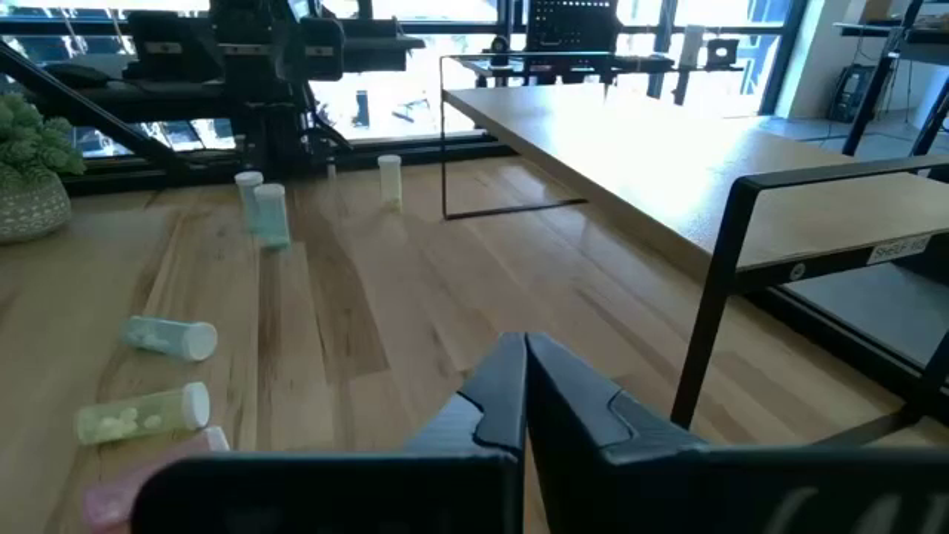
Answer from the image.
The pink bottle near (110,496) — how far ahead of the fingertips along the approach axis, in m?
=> That'd be 0.096 m.
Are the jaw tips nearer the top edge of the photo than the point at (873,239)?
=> No.
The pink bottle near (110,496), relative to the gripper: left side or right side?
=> That's left.
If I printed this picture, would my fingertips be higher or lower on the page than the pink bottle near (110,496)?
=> In the picture, the fingertips appear higher than the pink bottle near (110,496).
